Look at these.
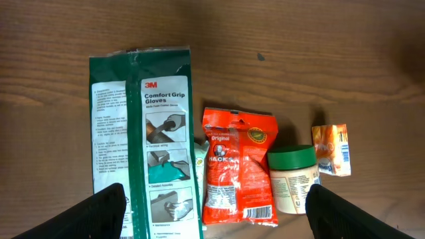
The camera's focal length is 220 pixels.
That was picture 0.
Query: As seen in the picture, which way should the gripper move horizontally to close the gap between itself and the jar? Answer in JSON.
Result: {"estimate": "right"}
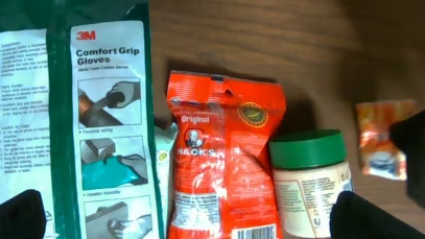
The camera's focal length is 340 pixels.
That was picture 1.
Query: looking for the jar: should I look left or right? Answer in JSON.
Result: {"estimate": "right"}
